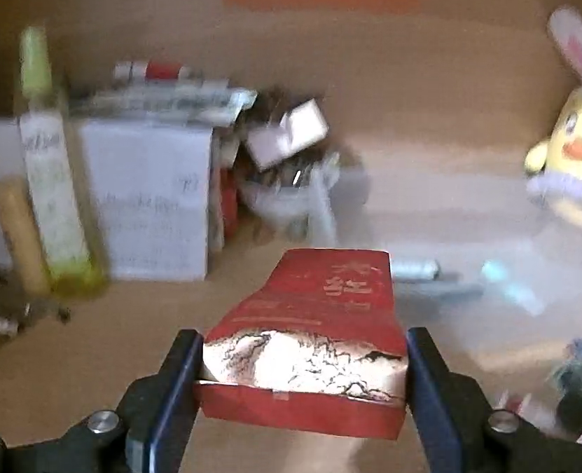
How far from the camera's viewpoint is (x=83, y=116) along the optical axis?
0.303 meters

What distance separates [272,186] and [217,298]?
120mm

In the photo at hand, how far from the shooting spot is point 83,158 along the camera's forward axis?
0.298 m

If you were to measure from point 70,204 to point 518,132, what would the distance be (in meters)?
0.526

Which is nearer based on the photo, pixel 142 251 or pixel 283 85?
pixel 142 251

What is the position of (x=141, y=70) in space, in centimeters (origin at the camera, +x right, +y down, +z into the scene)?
(-15.4, -16.8, 39.7)

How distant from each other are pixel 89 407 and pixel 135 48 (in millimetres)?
342

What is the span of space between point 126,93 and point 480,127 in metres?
0.414

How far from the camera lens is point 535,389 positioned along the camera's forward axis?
0.264 meters

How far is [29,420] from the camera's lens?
0.750 feet

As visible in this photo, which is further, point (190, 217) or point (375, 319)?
point (190, 217)

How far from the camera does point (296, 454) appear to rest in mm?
231

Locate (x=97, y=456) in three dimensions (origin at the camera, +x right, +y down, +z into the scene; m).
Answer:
(-0.035, 0.039, 0.064)

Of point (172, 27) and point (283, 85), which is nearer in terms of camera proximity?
point (172, 27)

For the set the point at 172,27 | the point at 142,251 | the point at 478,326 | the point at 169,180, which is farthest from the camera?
the point at 172,27

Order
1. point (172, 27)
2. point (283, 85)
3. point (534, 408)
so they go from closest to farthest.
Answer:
1. point (534, 408)
2. point (172, 27)
3. point (283, 85)

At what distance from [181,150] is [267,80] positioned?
6.90 inches

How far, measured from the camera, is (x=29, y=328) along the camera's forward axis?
29.7 centimetres

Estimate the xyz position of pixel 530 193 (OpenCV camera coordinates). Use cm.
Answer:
(25.0, -4.4, 40.0)

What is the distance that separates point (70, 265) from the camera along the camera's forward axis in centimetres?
31.5

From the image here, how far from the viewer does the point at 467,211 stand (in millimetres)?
404

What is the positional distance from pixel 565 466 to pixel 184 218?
0.314m

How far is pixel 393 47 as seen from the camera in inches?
17.00
